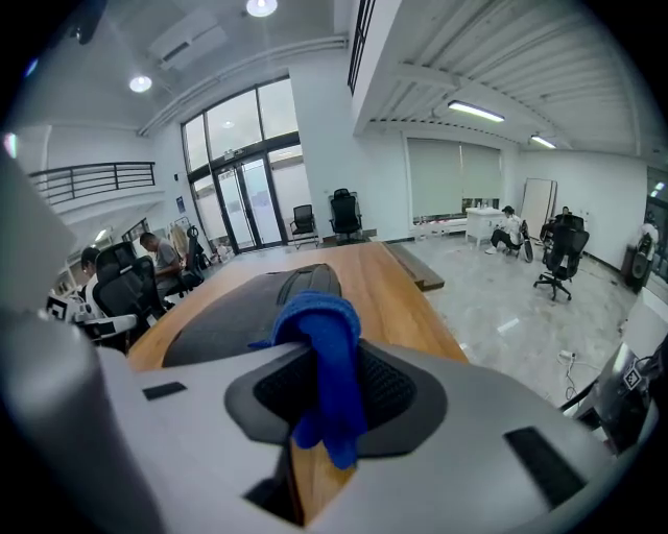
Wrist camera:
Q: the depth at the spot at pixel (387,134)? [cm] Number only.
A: 286.0
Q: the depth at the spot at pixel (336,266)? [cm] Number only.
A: 66.6
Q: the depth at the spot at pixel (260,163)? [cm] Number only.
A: 341.4
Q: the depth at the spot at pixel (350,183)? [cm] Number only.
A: 334.0
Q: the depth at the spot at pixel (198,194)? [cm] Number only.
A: 362.1
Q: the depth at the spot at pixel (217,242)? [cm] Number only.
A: 416.1
